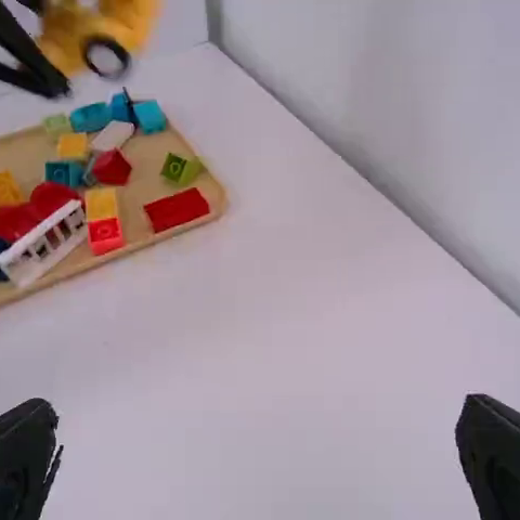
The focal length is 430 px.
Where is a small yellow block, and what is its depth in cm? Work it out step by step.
Location: (73, 145)
Endpoints: (57, 146), (88, 146)
Size in the image = 88 - 57 = 31 px
Real size: about 3.7 cm
Distance from the camera = focal length * real size / size in the image = 430 * 3.7 / 31 = 51.3 cm
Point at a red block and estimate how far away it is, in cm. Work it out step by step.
Location: (176, 210)
Endpoints: (150, 219), (205, 199)
Size in the image = sqrt((205 - 150)^2 + (219 - 199)^2) = 59 px
Real size: about 6.3 cm
Distance from the camera = focal length * real size / size in the image = 430 * 6.3 / 59 = 45.9 cm
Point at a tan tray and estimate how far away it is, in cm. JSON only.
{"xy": [22, 152], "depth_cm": 55.1}
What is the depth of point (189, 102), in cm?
63.7
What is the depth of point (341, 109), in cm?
56.0
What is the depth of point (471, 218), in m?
0.44
